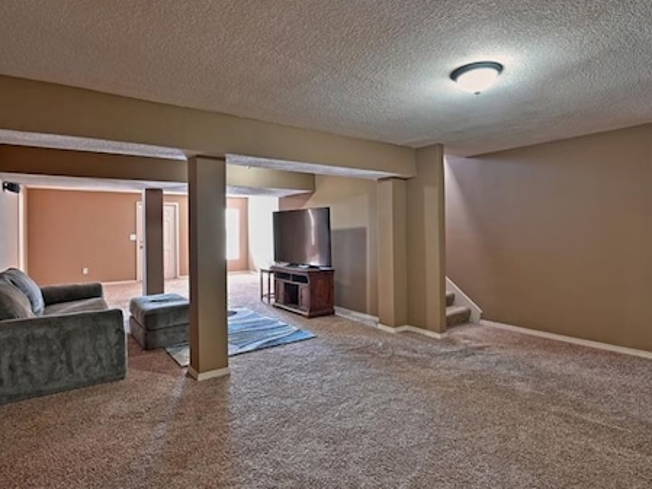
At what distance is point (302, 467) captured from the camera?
2.15 meters

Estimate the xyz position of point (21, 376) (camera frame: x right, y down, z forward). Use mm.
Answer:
(-2275, 979, 2927)

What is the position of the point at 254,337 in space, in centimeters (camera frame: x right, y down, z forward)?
(-83, 107, 458)

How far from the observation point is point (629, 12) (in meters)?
1.79

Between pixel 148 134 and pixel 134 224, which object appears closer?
pixel 148 134

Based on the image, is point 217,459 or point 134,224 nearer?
point 217,459

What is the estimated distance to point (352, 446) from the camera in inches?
93.0

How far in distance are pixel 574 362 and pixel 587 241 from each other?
1.33 metres

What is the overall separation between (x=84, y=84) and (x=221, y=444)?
97.9 inches

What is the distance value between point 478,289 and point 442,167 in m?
1.80

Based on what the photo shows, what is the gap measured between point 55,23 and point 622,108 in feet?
13.2

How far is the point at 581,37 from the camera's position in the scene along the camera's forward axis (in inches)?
79.7

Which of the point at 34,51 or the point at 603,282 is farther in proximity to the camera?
the point at 603,282

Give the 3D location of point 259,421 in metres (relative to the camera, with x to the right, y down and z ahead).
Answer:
(-0.45, 1.17, 2.65)

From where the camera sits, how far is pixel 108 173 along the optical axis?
4.78 metres

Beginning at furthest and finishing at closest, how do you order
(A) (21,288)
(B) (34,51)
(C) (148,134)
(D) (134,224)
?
(D) (134,224)
(A) (21,288)
(C) (148,134)
(B) (34,51)

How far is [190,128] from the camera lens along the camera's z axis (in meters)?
3.12

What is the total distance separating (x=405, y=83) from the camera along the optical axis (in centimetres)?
266

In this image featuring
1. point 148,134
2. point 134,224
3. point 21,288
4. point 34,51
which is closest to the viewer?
point 34,51

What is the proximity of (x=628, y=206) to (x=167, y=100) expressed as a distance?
4403mm

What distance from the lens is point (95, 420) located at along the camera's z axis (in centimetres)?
267

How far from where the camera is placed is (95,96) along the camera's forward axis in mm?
2705

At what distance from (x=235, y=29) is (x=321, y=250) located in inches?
159
